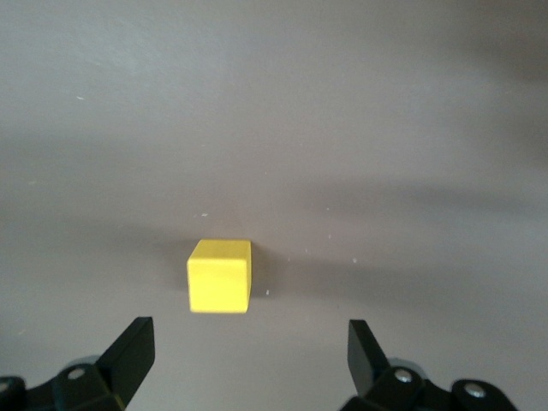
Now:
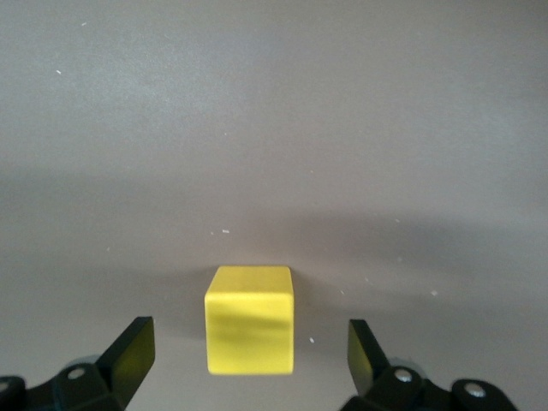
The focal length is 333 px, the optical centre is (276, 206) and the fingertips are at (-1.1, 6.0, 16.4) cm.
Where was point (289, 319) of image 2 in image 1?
[244, 277]
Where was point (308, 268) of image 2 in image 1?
[264, 241]
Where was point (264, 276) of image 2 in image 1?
[231, 246]
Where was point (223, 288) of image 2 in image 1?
[201, 255]
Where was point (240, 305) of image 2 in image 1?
[211, 267]
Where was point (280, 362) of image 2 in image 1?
[238, 305]
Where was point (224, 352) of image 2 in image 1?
[201, 298]
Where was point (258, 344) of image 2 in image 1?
[224, 293]
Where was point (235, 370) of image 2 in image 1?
[208, 309]
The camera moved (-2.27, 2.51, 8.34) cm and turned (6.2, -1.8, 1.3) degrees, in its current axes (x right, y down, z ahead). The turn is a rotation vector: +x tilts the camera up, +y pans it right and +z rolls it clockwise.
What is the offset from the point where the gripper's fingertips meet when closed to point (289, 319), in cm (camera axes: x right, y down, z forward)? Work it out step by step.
Match in image 1: (244, 277)
Lens distortion: small
With the camera's turn undone = (244, 277) rotated by (-6.2, 1.8, -1.3) degrees = (256, 316)
Parallax in x = 256 - 289 = -33 px
Pixels from centre = 256 - 276 = -20 px
Depth = (focal length · move right - pixels from centre · move ahead) / parallax = (333 · (-2.27) - (-20) · 8.34) / (-33) = (-755.91 - (-166.8)) / (-33) = -589.11 / (-33) = 17.9 cm
Right of the camera = (x - centre x) · depth / focal length = (289 - 276) · 17.9 / 333 = 0.7 cm
Down from the camera = (y - centre y) · depth / focal length = (319 - 206) · 17.9 / 333 = 6.1 cm
Offset = (right, down, depth) - fingertips = (0.7, 6.1, 17.9) - (-1.1, 6.0, 16.4) = (1.8, 0.1, 1.5) cm
Between the fingers? maybe
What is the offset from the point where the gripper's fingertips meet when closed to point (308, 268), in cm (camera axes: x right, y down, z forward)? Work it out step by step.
Match in image 1: (264, 241)
Lens distortion: small
With the camera's turn undone = (264, 241) rotated by (-6.2, 1.8, -1.3) degrees = (276, 278)
Parallax in x = 276 - 308 = -32 px
Pixels from centre = 276 - 276 = 0 px
Depth = (focal length · move right - pixels from centre · move ahead) / parallax = (333 · (-2.27) - 0 · 8.34) / (-32) = (-755.91 - 0) / (-32) = -755.91 / (-32) = 23.6 cm
Right of the camera = (x - centre x) · depth / focal length = (308 - 276) · 23.6 / 333 = 2.3 cm
Down from the camera = (y - centre y) · depth / focal length = (268 - 206) · 23.6 / 333 = 4.4 cm
Offset = (right, down, depth) - fingertips = (2.3, 4.4, 23.6) - (-1.1, 6.0, 16.4) = (3.4, -1.6, 7.2) cm
Between the fingers? no
